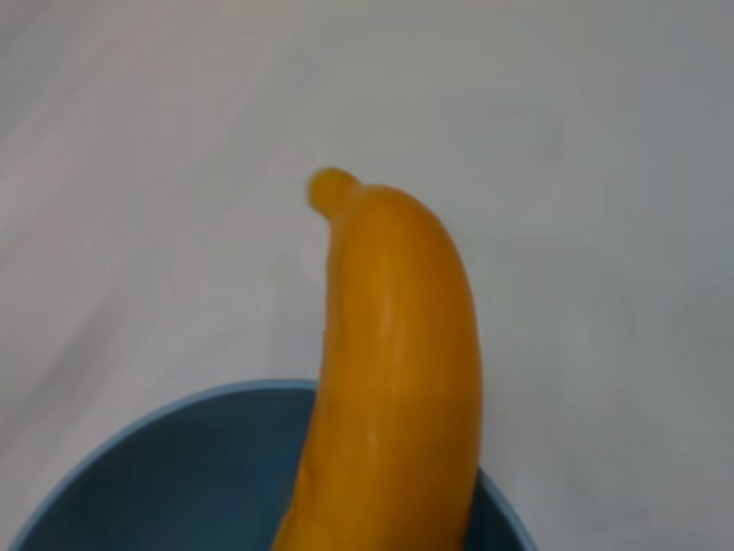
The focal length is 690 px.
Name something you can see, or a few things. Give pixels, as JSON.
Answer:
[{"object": "banana", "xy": [396, 379]}, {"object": "bowl", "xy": [172, 470]}]

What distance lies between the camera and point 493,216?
0.31m

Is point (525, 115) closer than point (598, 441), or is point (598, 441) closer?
point (598, 441)

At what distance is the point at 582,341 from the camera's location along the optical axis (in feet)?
0.91

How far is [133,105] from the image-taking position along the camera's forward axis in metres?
0.37

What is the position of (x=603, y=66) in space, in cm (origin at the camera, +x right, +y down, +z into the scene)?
(11.2, -10.3, 34.2)

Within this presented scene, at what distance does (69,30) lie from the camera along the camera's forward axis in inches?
16.16

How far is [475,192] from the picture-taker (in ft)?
1.04

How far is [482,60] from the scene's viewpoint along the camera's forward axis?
35.5 cm

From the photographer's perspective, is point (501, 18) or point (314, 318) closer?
point (314, 318)

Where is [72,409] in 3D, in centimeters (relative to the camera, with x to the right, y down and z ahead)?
(-12.6, 5.5, 29.1)

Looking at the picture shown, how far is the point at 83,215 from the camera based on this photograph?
0.34m

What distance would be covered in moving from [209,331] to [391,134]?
0.13 metres

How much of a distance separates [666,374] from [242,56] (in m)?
0.27

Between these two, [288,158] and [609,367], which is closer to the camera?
[609,367]

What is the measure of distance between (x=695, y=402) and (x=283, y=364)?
0.520 ft

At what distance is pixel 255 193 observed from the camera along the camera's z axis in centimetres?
33.3

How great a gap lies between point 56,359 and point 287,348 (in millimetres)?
103
